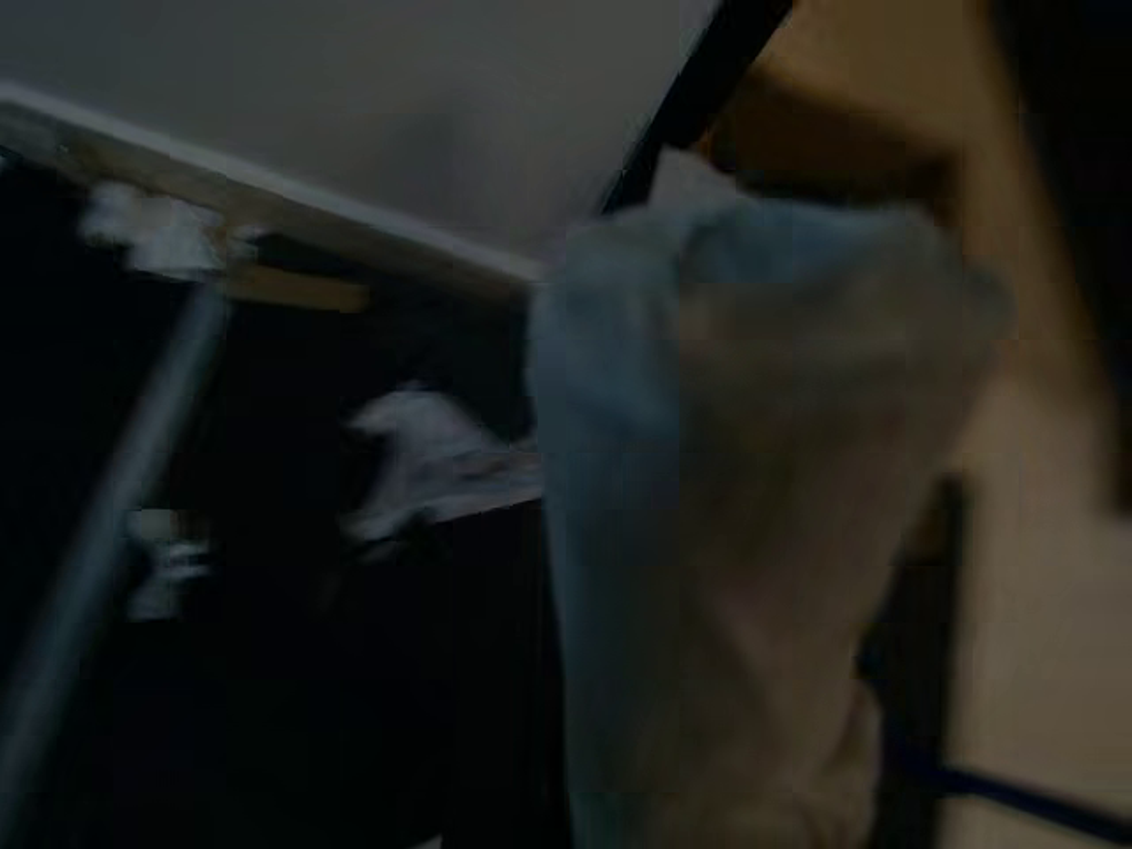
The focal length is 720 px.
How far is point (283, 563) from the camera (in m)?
0.637
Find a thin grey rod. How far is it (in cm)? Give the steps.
Pixel: (107, 533)
Opposite edges: (72, 548), (121, 569)
Size in pixels = √((121 − 72)² + (569 − 548)²) = 53 px
Real size ≈ 4.2 cm
Distance = focal length × real size ÷ size in pixels = 720 × 4.2 ÷ 53 = 57.1 cm
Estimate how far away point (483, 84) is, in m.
0.447
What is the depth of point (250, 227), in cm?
68.5
